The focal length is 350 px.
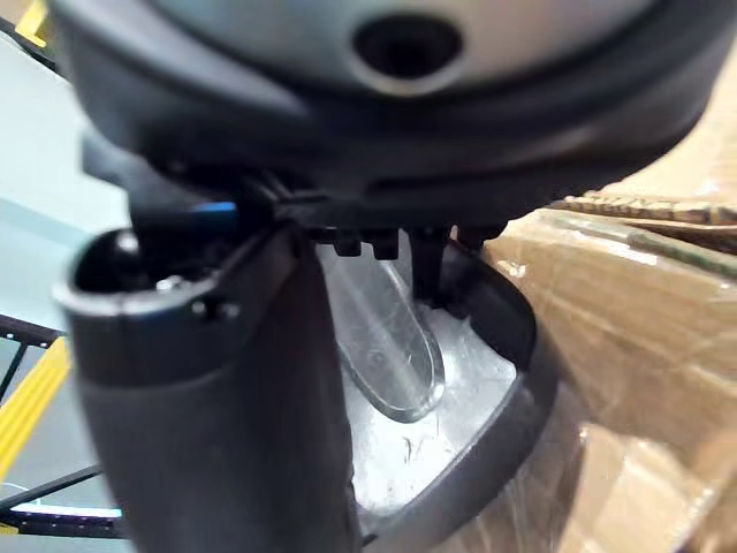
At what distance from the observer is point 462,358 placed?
0.471ft

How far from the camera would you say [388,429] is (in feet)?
0.531

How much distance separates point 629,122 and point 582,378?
10.7 cm

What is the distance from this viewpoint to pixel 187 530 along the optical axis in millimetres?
63

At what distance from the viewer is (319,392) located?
0.075 meters

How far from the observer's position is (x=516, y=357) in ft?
0.426

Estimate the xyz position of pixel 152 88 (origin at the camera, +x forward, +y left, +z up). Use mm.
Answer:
(46, 29, 26)

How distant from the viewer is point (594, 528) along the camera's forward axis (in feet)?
0.376

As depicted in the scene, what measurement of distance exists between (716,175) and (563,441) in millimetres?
109

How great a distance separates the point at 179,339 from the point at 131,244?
0.023m

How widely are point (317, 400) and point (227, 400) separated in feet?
0.072

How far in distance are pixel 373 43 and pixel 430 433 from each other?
0.141m

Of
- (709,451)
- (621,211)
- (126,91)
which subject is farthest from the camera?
(621,211)

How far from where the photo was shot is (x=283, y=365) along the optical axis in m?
0.064

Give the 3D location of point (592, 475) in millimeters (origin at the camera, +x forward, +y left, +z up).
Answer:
(121, -76, -67)

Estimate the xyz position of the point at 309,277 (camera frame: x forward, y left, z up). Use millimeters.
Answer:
(72, 13, 1)

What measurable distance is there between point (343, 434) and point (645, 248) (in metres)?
0.125

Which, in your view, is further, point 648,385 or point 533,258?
point 533,258

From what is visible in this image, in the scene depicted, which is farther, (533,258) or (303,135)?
(533,258)

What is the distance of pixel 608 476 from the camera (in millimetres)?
117

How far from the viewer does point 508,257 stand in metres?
0.175

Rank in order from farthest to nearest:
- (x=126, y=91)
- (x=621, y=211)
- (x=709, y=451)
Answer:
(x=621, y=211), (x=709, y=451), (x=126, y=91)

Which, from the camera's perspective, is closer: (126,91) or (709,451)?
(126,91)
